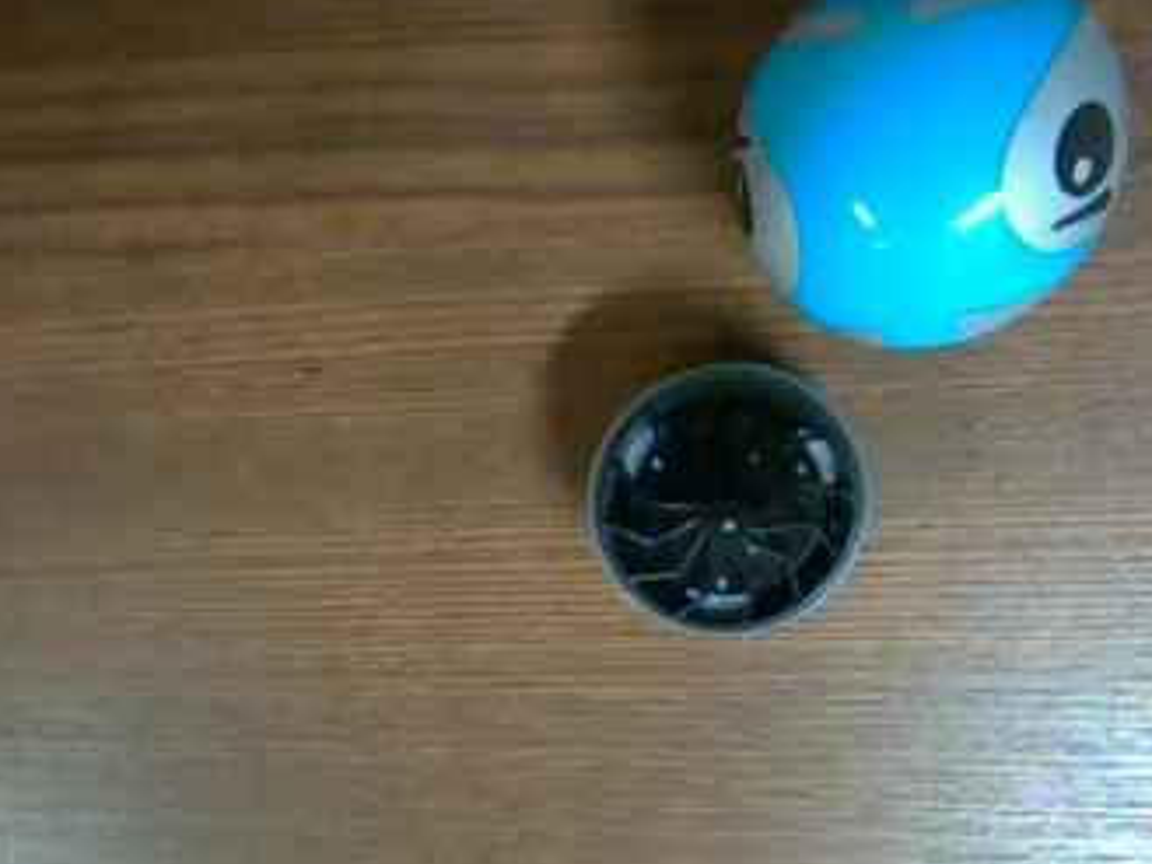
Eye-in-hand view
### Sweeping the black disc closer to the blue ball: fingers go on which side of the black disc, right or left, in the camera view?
left

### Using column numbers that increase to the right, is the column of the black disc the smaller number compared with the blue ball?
yes

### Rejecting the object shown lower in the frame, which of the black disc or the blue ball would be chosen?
the blue ball

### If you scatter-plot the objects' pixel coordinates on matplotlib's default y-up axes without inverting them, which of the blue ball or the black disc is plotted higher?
the black disc

